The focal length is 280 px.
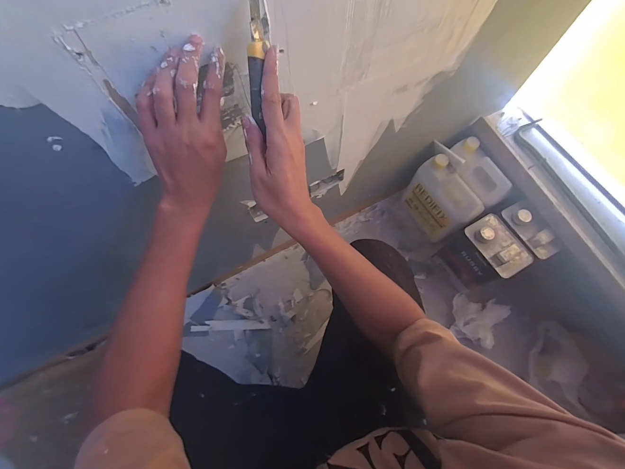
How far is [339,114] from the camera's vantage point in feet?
1.622

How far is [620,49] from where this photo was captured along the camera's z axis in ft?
2.140

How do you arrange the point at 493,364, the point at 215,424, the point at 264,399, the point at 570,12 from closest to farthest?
the point at 493,364, the point at 215,424, the point at 264,399, the point at 570,12

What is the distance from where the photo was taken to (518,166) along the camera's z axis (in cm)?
70.1

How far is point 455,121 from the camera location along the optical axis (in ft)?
2.474

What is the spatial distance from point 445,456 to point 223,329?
743mm

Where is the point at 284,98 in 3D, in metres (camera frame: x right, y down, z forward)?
(-0.033, -0.161, 0.326)

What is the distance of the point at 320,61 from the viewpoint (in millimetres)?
383

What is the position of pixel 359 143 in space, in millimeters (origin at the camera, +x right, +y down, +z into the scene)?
(106, -205, 618)

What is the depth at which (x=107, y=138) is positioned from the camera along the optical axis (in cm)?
33.1

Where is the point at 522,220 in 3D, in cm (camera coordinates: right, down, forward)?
(53.6, -3.7, 70.6)

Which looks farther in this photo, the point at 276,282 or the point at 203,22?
the point at 276,282

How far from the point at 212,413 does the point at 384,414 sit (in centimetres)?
29.1

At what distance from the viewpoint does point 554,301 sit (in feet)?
2.499

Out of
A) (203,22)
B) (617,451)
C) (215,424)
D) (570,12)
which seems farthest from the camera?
(570,12)

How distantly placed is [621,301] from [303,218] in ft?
2.471

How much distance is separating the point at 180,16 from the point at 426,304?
0.888 metres

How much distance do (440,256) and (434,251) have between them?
0.091 ft

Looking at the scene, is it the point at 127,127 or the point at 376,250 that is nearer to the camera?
the point at 127,127

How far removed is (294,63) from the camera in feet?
1.198

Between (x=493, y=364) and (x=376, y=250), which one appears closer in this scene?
(x=493, y=364)

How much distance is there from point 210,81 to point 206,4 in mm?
65

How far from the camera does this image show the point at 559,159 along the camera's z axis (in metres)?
0.732
